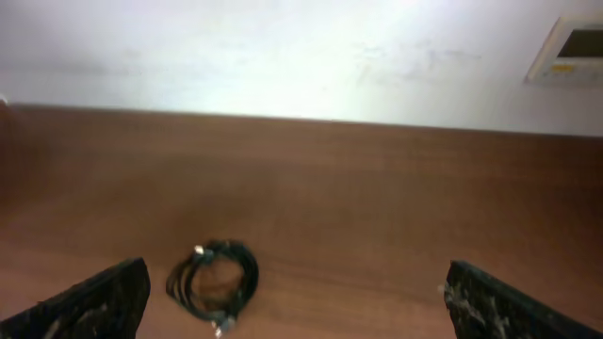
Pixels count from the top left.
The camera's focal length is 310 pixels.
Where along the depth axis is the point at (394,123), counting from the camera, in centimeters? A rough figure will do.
75 centimeters
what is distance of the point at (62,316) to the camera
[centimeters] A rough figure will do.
6 centimeters
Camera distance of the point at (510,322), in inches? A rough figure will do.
3 inches
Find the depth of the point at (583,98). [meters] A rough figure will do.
0.62 meters
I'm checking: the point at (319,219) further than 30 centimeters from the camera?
yes
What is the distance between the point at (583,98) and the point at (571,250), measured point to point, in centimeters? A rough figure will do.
32 centimeters
